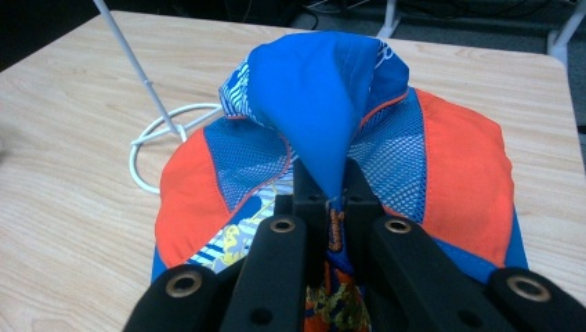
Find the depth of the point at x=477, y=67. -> 0.367 metres
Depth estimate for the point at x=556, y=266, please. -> 0.215 metres
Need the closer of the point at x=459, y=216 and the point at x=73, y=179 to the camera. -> the point at x=459, y=216
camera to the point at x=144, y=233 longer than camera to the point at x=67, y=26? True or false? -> false
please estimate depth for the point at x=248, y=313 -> 0.049 metres
